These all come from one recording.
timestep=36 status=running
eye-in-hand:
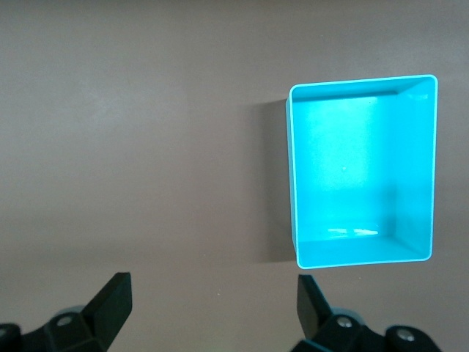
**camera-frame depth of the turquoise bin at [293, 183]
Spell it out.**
twenty inches

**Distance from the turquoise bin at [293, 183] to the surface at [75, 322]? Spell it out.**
seventeen inches

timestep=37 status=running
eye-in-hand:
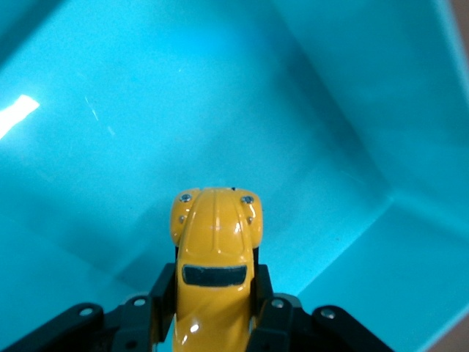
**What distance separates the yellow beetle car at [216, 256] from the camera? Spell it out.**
five inches

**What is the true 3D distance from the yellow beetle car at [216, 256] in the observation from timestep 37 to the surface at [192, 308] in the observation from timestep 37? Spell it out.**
one inch

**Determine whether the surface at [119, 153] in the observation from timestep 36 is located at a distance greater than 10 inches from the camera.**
yep

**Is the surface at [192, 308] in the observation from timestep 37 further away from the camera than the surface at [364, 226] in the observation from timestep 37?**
nope

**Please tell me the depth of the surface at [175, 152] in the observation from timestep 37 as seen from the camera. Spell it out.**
eight inches

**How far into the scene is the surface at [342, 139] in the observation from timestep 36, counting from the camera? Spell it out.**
twenty-two inches

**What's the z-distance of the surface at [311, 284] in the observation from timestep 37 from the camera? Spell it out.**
eleven inches

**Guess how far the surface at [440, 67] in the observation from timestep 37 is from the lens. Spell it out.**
five inches

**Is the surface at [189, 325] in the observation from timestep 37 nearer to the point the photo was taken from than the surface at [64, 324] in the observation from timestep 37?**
nope

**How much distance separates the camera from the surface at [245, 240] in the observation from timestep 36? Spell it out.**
twenty-four inches

